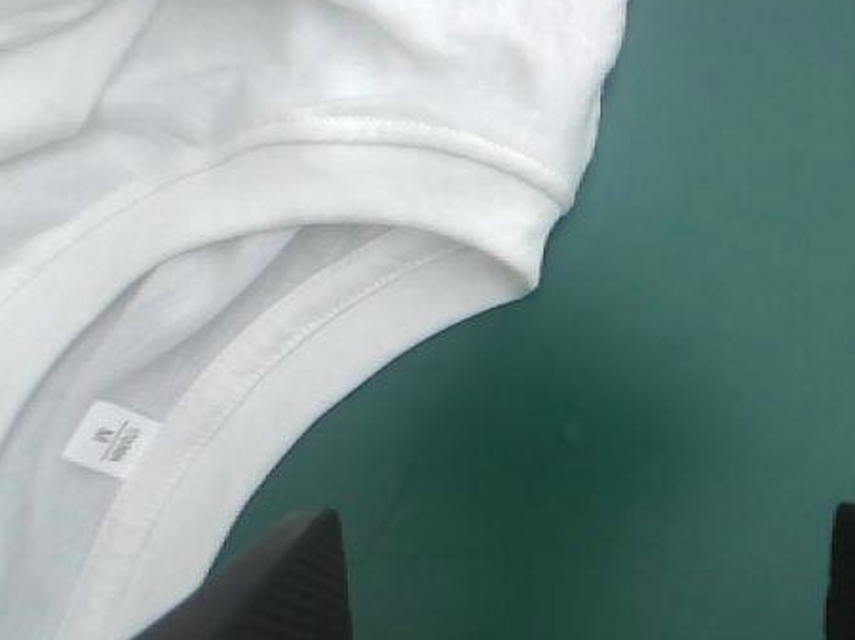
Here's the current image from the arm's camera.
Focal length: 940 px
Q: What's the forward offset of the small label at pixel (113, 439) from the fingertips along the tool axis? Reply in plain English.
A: Roughly 9.6cm ahead of the tips.
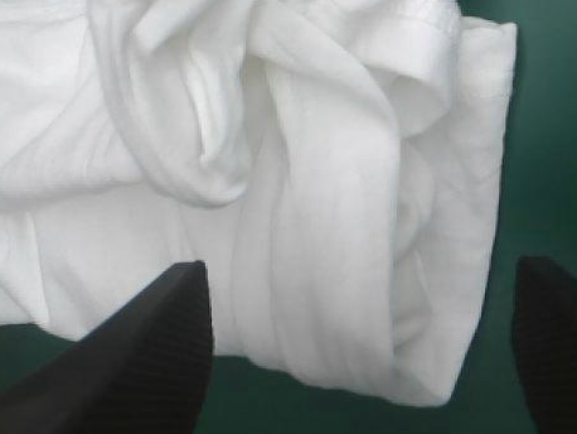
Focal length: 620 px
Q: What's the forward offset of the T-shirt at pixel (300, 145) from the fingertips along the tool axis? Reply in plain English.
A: Roughly 4.0cm ahead of the tips.
